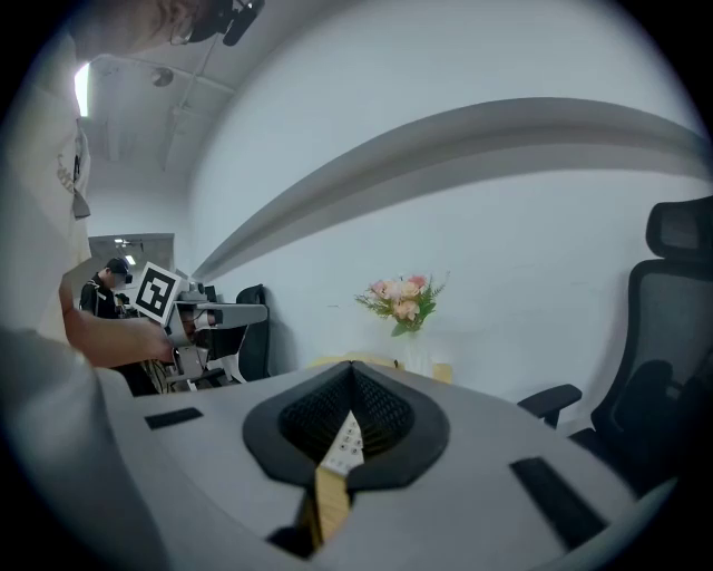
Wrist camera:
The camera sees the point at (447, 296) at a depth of 0.507 meters.
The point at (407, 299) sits 0.349 meters from the camera.
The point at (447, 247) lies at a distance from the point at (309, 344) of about 0.794 meters.
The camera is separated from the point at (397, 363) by 0.579 meters.
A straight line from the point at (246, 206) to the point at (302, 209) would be 0.313 meters long.
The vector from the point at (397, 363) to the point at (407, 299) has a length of 0.350 meters.
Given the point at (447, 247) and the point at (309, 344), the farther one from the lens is the point at (309, 344).
